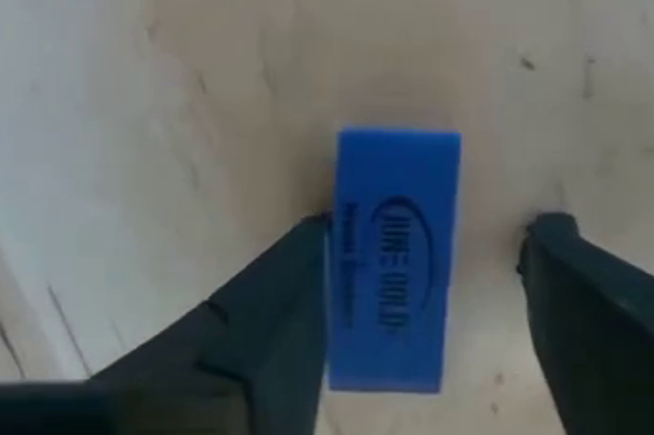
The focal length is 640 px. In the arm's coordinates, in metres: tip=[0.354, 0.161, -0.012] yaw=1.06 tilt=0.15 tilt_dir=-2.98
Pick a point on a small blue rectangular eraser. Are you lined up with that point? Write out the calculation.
Small blue rectangular eraser: at (397, 258)
Going straight down, the gripper lands at: (442, 249)
Error right in the picture ≈ -0.007 m
Error up in the picture ≈ 0.006 m
Picture right, in the arm's axes = (cos(yaw), sin(yaw)) = (cos(1.06), sin(1.06)) = (0.489, 0.872)
Picture up, in the arm's axes = (-sin(yaw), cos(yaw)) = (-0.872, 0.489)
Move = error right × picture right + error up × picture up = -0.007 × (0.489, 0.872) + 0.006 × (-0.872, 0.489) = (-0.009, -0.003) m
New position = tip + move = (0.354, 0.161) + (-0.009, -0.003) = (0.345, 0.158) m
Length of the move = √((-0.009)² + (-0.003)²) = 0.009 m
Lined up (within 0.02 m)? 0.009 < 0.02, so yes
